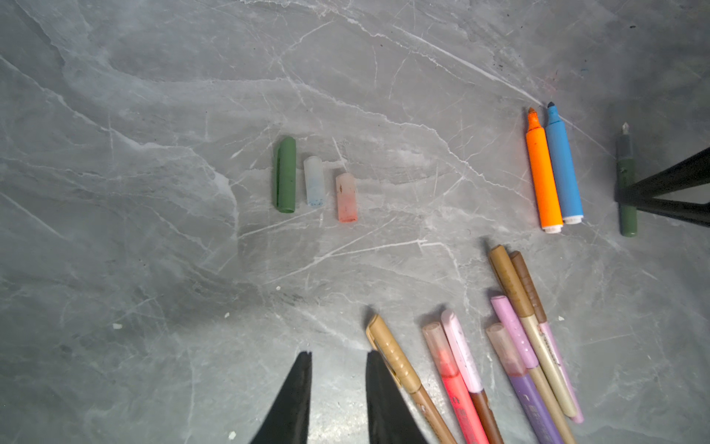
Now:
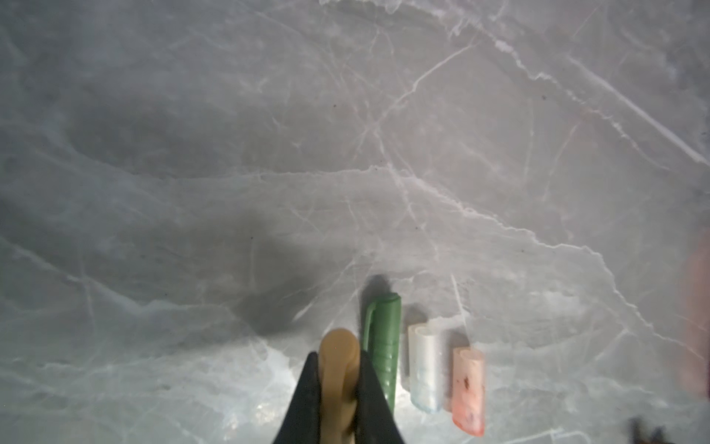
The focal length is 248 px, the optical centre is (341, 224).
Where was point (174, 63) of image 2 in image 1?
[167, 29]
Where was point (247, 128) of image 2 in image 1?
[205, 58]
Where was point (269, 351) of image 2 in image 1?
[215, 174]
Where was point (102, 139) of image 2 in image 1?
[126, 63]
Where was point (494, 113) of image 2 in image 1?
[351, 52]
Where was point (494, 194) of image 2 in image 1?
[356, 94]
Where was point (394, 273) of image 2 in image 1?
[294, 134]
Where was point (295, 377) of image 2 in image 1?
[232, 191]
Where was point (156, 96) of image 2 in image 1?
[156, 44]
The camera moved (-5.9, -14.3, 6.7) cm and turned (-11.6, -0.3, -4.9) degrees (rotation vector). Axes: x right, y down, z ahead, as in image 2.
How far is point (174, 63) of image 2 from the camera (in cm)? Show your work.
Match in image 1: (167, 29)
Lens distortion: small, but non-square pixels can throw off triangulation
Estimated depth ≈ 11.0 cm
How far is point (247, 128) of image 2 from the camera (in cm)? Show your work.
Match in image 1: (205, 58)
Lens distortion: small, but non-square pixels can throw off triangulation
Estimated depth ≈ 11.6 cm
